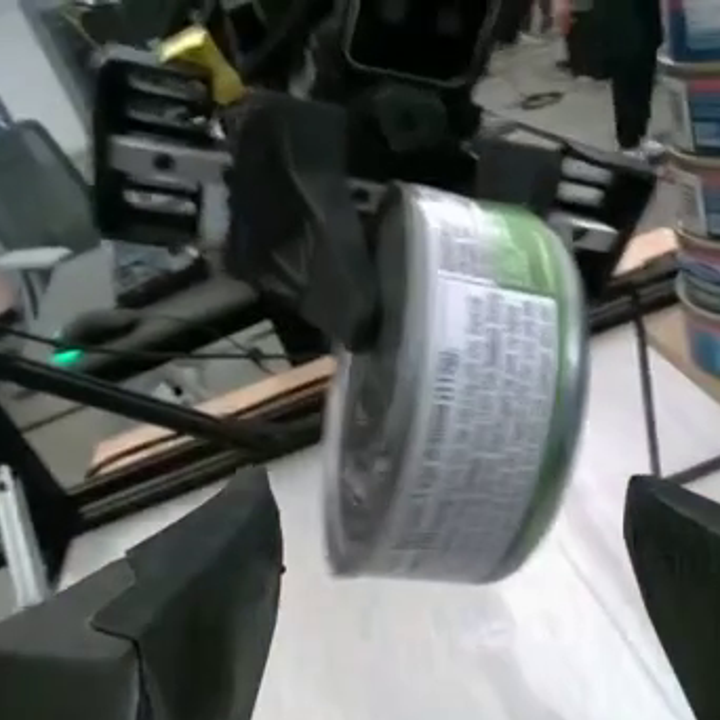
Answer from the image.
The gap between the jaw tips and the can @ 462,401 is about 2.1 cm.
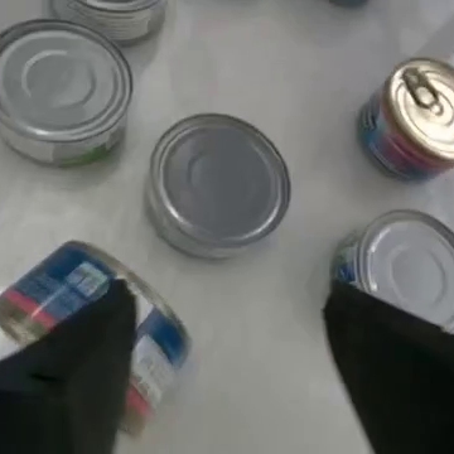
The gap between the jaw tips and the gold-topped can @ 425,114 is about 24.6 cm.
